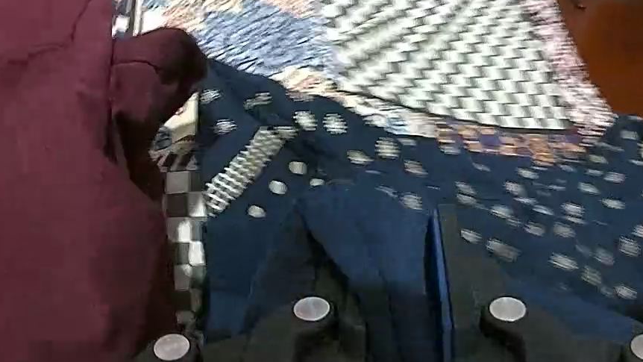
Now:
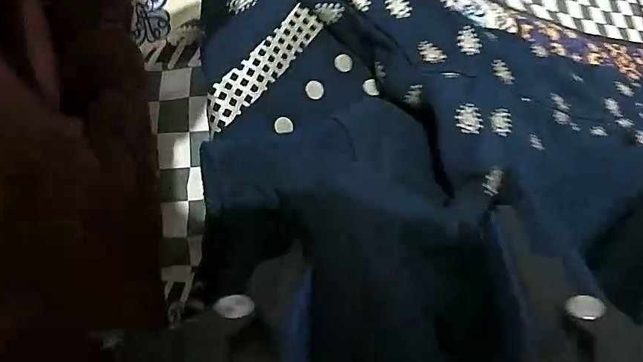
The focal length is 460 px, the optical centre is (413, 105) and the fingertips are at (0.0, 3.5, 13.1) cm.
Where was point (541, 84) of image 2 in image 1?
[449, 176]
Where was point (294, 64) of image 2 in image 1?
[262, 169]
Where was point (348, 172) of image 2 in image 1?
[303, 243]
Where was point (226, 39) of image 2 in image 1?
[214, 152]
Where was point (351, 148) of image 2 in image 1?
[305, 226]
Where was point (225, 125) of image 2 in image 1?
[217, 212]
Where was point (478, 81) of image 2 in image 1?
[395, 177]
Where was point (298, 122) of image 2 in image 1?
[266, 209]
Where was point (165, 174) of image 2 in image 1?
[174, 245]
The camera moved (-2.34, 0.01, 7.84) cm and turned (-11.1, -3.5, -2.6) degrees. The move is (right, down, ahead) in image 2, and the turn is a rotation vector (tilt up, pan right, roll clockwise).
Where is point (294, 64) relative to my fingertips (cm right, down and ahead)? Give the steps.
Match in image 1: (262, 169)
Lens distortion: small
With the camera's turn undone = (262, 169) rotated by (11.1, 3.5, 2.6) degrees = (293, 73)
Disparity in y = 73 − 64 = 9 px, too small to triangulate
Depth ≈ 17.7 cm
Right of the camera = (x − centre x) × depth / focal length = (294 − 413) × 17.7 / 460 = -4.6 cm
Down from the camera = (y − centre y) × depth / focal length = (64 − 105) × 17.7 / 460 = -1.6 cm
Offset = (right, down, depth) − fingertips = (-4.6, -1.6, 17.7) − (0.0, 3.5, 13.1) = (-4.6, -5.1, 4.6) cm
Between the fingers? no
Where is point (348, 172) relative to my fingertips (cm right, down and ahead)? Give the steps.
Match in image 1: (303, 243)
Lens distortion: too large to triangulate
Depth ≈ 15.3 cm
Right of the camera = (x − centre x) × depth / focal length = (348 − 413) × 15.3 / 460 = -2.2 cm
Down from the camera = (y − centre y) × depth / focal length = (172 − 105) × 15.3 / 460 = 2.2 cm
Offset = (right, down, depth) − fingertips = (-2.2, 2.2, 15.3) − (0.0, 3.5, 13.1) = (-2.2, -1.3, 2.2) cm
Between the fingers? no
